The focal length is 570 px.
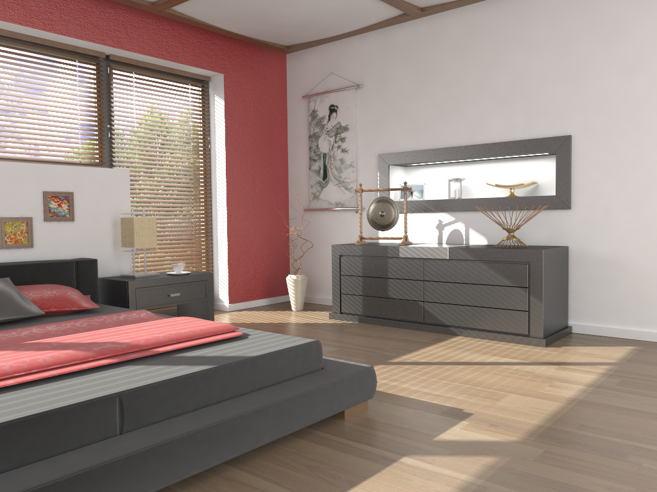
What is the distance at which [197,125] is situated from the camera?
200 inches

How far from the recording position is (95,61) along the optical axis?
168 inches

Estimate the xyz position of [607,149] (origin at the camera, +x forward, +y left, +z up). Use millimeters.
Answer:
(3780, -1852, 642)

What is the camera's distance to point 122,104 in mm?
4522

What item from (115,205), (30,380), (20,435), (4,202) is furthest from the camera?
(115,205)

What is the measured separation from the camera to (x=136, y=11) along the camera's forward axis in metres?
4.34

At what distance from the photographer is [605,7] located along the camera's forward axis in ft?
12.3

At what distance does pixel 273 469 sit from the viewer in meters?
1.85

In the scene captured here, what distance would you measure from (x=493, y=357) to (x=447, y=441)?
134cm

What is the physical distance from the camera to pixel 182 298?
4071mm

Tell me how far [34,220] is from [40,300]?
88 cm

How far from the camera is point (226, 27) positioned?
15.0ft

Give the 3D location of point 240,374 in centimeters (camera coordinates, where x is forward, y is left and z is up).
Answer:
(204, 31, -46)

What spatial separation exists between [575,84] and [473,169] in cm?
104

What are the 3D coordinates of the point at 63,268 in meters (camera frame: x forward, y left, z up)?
(3.66, 1.71, -0.14)

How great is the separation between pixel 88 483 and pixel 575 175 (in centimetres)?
355

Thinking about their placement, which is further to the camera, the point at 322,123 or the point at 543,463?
the point at 322,123

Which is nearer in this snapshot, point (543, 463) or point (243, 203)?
point (543, 463)

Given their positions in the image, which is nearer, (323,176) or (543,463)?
(543,463)

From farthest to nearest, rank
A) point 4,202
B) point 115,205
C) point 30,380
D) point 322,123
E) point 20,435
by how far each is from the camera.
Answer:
point 322,123 → point 115,205 → point 4,202 → point 30,380 → point 20,435

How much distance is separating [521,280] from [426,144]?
5.02ft

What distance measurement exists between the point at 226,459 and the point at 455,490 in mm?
712

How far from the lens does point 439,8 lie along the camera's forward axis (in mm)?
4198
